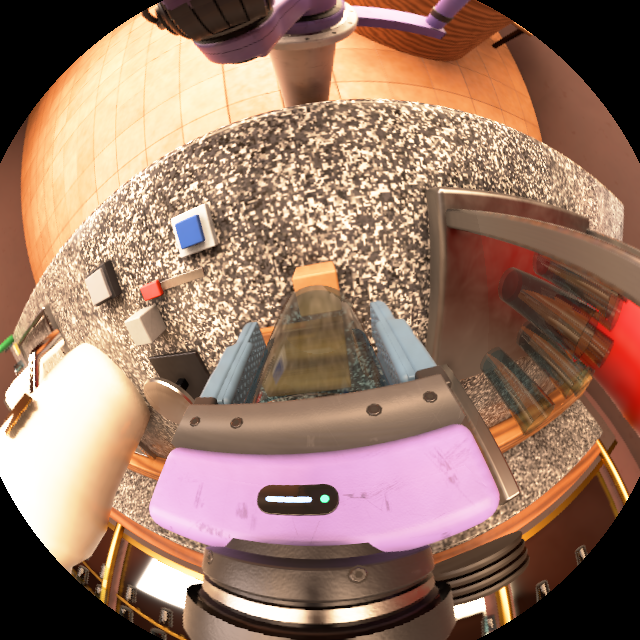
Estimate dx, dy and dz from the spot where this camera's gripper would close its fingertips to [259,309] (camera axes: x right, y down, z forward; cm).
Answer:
(-8.5, -2.2, 14.9)

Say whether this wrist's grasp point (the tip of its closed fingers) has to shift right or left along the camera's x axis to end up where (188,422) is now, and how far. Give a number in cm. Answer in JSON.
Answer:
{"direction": "left", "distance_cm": 4.4}

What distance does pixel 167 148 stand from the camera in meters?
0.80

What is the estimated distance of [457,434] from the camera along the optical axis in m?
0.04

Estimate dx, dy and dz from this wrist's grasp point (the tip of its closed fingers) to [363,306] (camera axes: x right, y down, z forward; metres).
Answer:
(0.065, -0.026, 0.150)

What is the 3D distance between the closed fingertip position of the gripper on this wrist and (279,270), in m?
0.15

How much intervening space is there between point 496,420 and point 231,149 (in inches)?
38.42

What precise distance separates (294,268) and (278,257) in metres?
0.03

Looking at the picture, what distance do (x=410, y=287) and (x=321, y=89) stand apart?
450mm

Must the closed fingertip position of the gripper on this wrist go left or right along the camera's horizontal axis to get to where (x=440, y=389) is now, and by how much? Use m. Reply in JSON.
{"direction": "right", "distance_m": 0.040}

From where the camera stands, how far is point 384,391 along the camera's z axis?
0.06 m

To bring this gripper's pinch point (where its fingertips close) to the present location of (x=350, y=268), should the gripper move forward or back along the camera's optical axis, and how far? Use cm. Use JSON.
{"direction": "forward", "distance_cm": 12.3}

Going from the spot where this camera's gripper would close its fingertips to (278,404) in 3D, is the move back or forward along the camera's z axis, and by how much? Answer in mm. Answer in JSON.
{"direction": "back", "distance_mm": 88}

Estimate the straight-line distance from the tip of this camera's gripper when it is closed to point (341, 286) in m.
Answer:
0.15

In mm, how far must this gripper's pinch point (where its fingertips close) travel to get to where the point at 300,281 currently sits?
95

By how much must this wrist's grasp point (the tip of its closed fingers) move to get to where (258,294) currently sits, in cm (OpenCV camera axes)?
(-8.3, -4.2, 13.8)

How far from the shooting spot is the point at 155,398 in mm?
291

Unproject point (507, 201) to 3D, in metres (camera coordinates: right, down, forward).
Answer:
(0.261, -0.165, 0.184)

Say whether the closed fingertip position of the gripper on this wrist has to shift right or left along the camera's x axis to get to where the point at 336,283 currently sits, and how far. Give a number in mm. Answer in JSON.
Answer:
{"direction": "right", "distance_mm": 21}

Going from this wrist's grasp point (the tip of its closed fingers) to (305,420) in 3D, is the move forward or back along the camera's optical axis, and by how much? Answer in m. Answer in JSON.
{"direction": "back", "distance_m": 0.095}
